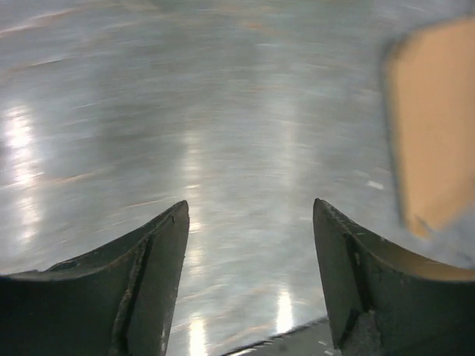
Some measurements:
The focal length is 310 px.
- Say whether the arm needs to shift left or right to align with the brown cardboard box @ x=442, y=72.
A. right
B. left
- A
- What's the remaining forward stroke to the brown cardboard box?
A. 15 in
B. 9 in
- B
